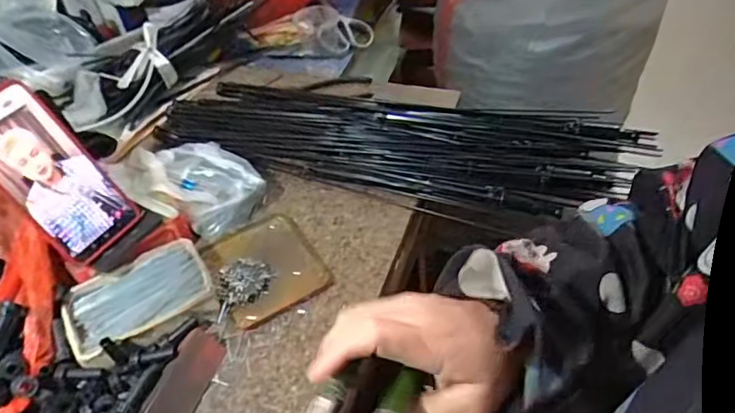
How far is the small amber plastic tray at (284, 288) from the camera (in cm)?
57.1
